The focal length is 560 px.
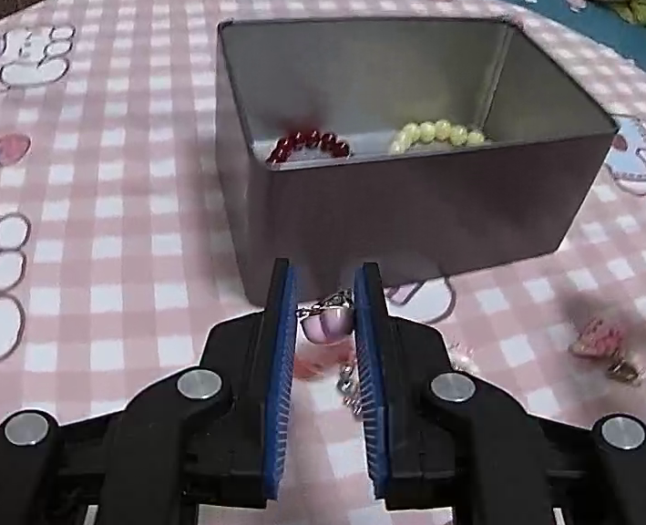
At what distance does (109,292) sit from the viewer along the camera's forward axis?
0.655ft

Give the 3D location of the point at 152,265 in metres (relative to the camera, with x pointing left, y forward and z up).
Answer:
(0.066, 0.211, -0.003)

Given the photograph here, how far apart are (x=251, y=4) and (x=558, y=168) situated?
265mm

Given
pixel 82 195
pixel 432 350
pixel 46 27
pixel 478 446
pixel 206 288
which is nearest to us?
pixel 478 446

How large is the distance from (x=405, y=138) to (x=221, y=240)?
105 mm

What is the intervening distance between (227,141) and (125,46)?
0.16m

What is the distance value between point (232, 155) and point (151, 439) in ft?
0.46

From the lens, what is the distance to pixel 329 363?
19.3 cm

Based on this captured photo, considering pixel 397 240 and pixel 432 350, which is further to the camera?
pixel 397 240

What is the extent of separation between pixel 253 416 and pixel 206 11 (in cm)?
34.2

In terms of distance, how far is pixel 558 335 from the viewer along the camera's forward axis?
0.21 metres

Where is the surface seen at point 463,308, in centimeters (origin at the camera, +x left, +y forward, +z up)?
(-5.4, 21.4, -1.9)

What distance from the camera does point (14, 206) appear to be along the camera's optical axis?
0.22 meters

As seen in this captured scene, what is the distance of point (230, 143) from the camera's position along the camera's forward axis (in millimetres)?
197

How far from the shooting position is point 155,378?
7.11 inches

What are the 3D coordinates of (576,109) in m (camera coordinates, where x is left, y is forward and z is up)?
(-0.107, 0.212, 0.060)

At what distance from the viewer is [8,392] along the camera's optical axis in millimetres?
166

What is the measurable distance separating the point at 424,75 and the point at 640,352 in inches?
6.41

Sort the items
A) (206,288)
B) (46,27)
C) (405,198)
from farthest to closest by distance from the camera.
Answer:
(46,27) > (206,288) > (405,198)

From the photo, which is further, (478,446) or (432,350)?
(432,350)

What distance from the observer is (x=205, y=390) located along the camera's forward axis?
77 millimetres

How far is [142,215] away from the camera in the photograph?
0.741 feet

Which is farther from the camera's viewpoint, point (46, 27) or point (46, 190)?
point (46, 27)
